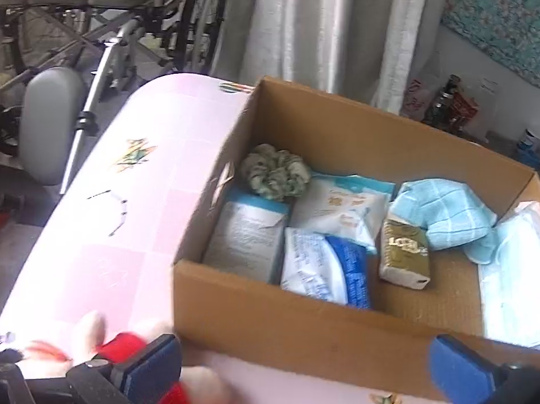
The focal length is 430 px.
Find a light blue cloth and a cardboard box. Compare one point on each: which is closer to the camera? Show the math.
Light blue cloth: pixel (452, 215), depth ≈ 50.1 cm
Cardboard box: pixel (227, 314), depth ≈ 30.7 cm
Depths: 30.7 < 50.1
Closer to the camera: cardboard box
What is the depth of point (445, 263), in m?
0.510
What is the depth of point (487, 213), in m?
0.495
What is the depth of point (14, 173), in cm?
68.6
